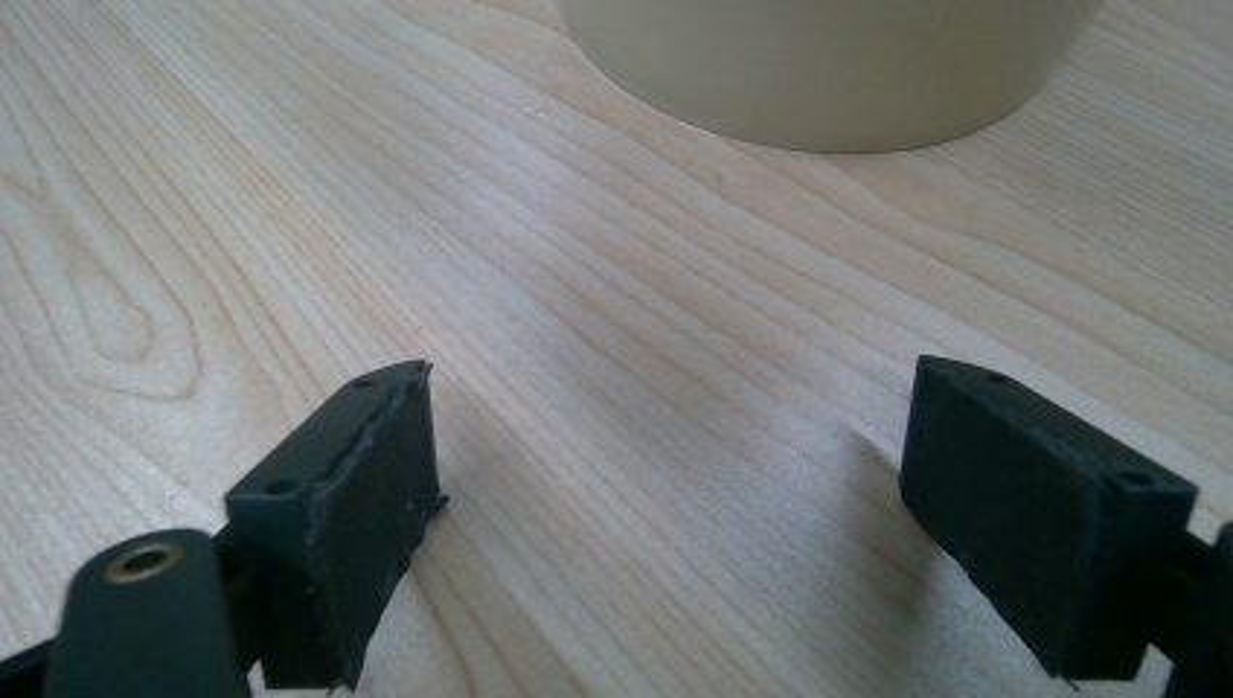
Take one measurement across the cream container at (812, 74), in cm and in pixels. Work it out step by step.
Physical span ~ 9.9 cm
Edges: (609, 77), (1048, 77)
Apparent span = 1048 - 609 = 439 px
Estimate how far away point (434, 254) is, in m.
0.127
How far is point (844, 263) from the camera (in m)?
0.125
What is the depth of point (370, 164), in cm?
13.9
